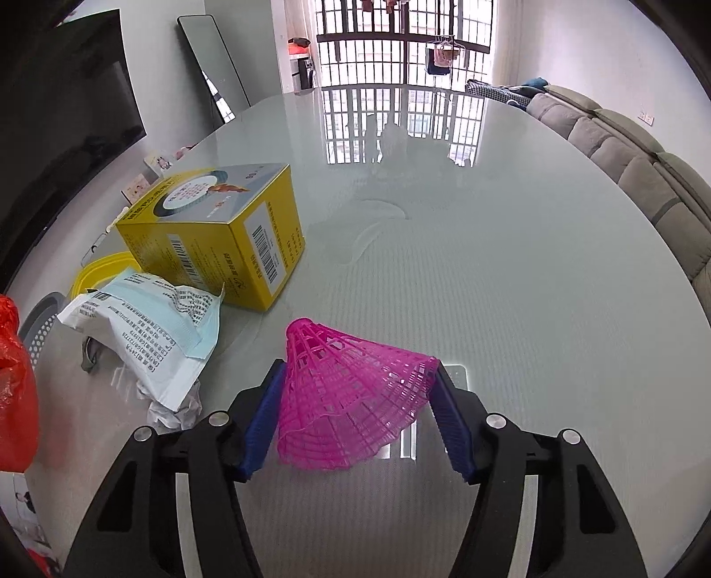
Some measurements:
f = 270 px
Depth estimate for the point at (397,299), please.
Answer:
Looks like 0.164 m.
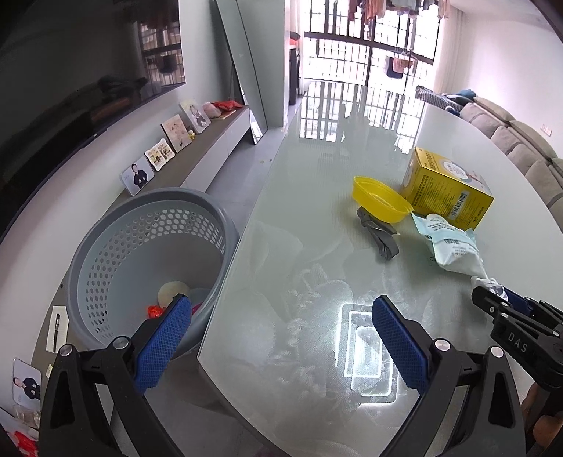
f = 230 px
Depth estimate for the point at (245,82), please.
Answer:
Looks like 1.688 m.
